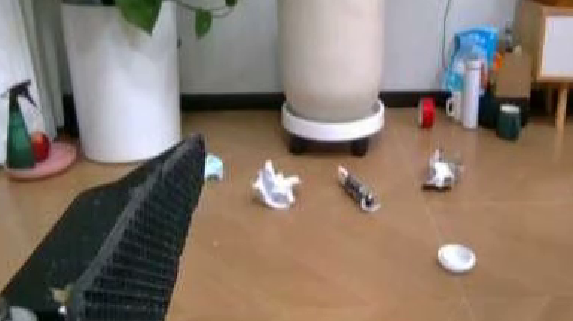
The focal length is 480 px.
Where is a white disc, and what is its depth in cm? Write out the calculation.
Pixel: (456, 259)
Edges: (436, 259), (475, 259)
Size in pixels = 475 − 436 = 39 px
Physical size ≈ 9.6 cm
Distance = focal length × physical size / size in pixels = 480 × 9.6 / 39 = 118.2 cm
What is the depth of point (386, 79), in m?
2.21
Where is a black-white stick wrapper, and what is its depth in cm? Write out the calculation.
Pixel: (357, 189)
Edges: (338, 171), (376, 209)
Size in pixels = √((376 − 338)² + (209 − 171)²) = 54 px
Physical size ≈ 17.1 cm
Distance = focal length × physical size / size in pixels = 480 × 17.1 / 54 = 152.0 cm
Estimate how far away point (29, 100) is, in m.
1.58
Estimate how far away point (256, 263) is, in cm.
119.2
